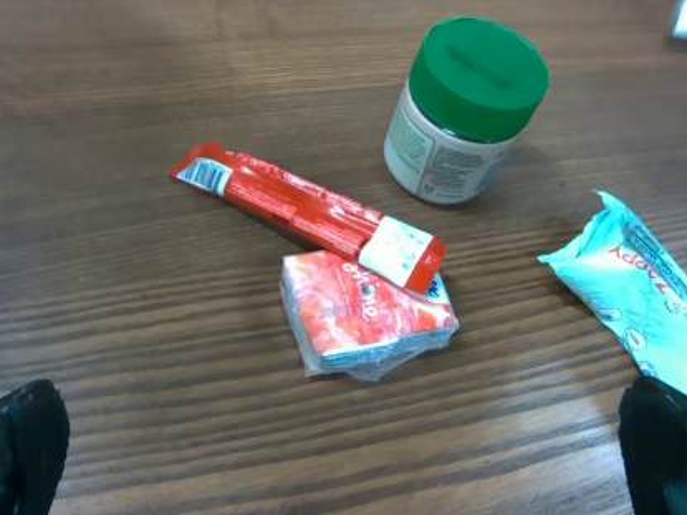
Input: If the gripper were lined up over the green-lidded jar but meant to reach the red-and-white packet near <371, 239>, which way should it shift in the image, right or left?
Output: left
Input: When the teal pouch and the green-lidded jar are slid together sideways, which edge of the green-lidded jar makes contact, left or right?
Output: right
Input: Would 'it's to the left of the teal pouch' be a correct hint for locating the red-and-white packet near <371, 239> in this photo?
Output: yes
